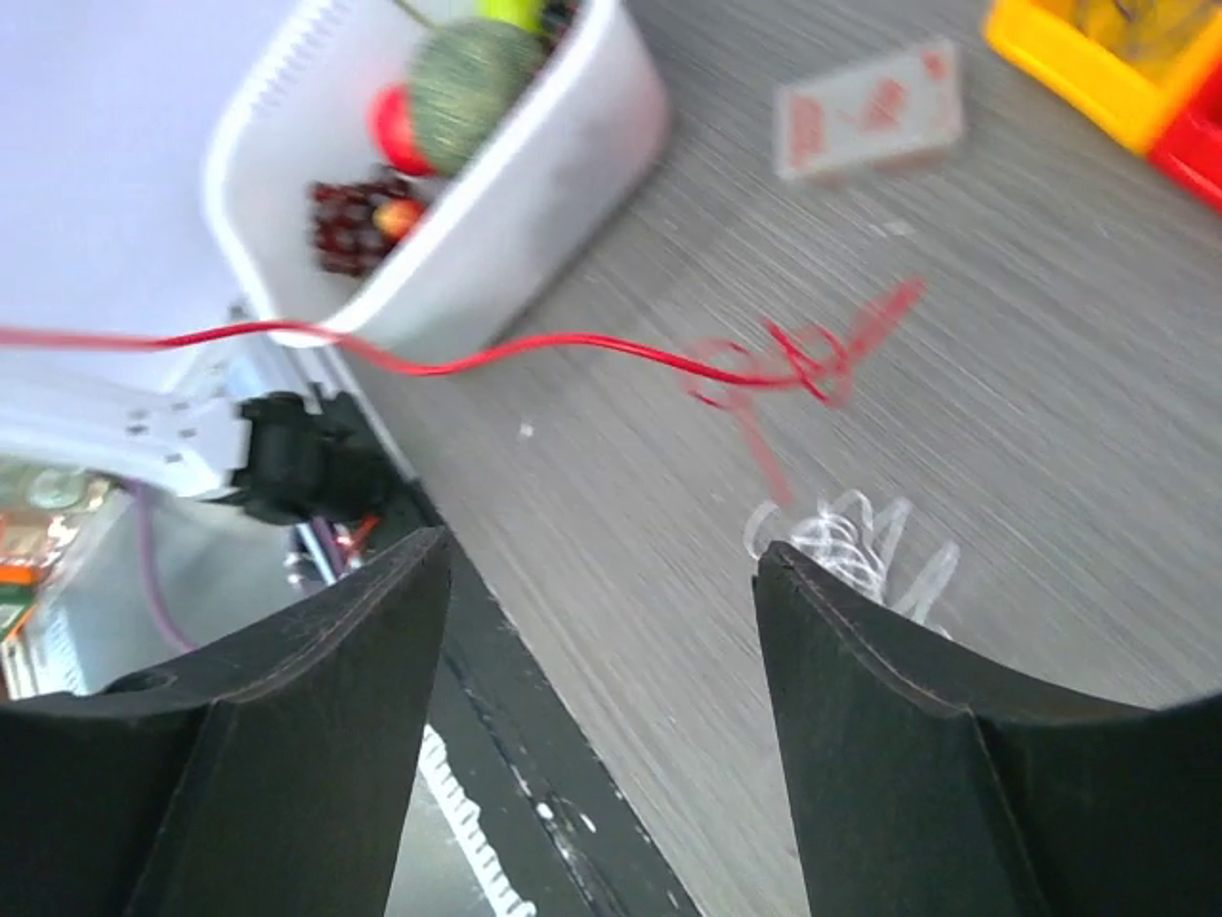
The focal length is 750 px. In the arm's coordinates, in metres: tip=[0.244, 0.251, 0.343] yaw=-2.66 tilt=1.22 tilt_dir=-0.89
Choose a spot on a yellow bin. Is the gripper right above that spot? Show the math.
Yellow bin: pixel (1131, 86)
Where the gripper would land: (880, 636)
Error right in the image ≈ 0.159 m
Error up in the image ≈ 0.266 m
Image right, in the arm's axes = (cos(yaw), sin(yaw)) = (cos(-2.66), sin(-2.66)) = (-0.886, -0.463)
Image up, in the arm's axes = (-sin(yaw), cos(yaw)) = (0.463, -0.886)
Move = error right × image right + error up × image up = 0.159 × (-0.886, -0.463) + 0.266 × (0.463, -0.886) = (-0.018, -0.309) m
Target = tip + move = (0.244, 0.251) + (-0.018, -0.309) = (0.226, -0.058) m
Distance to move = √((-0.018)² + (-0.309)²) = 0.310 m
Lined up (within 0.02 m)? 0.310 ≥ 0.02, so no
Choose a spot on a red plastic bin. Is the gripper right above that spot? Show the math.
Red plastic bin: pixel (1186, 151)
Where the gripper would land: (880, 636)
Error right in the image ≈ 0.176 m
Error up in the image ≈ 0.227 m
Image right, in the arm's axes = (cos(yaw), sin(yaw)) = (cos(-2.66), sin(-2.66)) = (-0.886, -0.463)
Image up, in the arm's axes = (-sin(yaw), cos(yaw)) = (0.463, -0.886)
Move = error right × image right + error up × image up = 0.176 × (-0.886, -0.463) + 0.227 × (0.463, -0.886) = (-0.051, -0.283) m
Target = tip + move = (0.244, 0.251) + (-0.051, -0.283) = (0.193, -0.032) m
Distance to move = √((-0.051)² + (-0.283)²) = 0.288 m
Lined up (within 0.02 m)? 0.288 ≥ 0.02, so no
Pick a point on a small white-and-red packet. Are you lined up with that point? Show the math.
Small white-and-red packet: pixel (888, 109)
Where the gripper would land: (880, 636)
Error right in the image ≈ 0.043 m
Error up in the image ≈ 0.313 m
Image right, in the arm's axes = (cos(yaw), sin(yaw)) = (cos(-2.66), sin(-2.66)) = (-0.886, -0.463)
Image up, in the arm's axes = (-sin(yaw), cos(yaw)) = (0.463, -0.886)
Move = error right × image right + error up × image up = 0.043 × (-0.886, -0.463) + 0.313 × (0.463, -0.886) = (0.107, -0.297) m
Target = tip + move = (0.244, 0.251) + (0.107, -0.297) = (0.351, -0.046) m
Distance to move = √(0.107² + (-0.297)²) = 0.316 m
Lined up (within 0.02 m)? 0.316 ≥ 0.02, so no
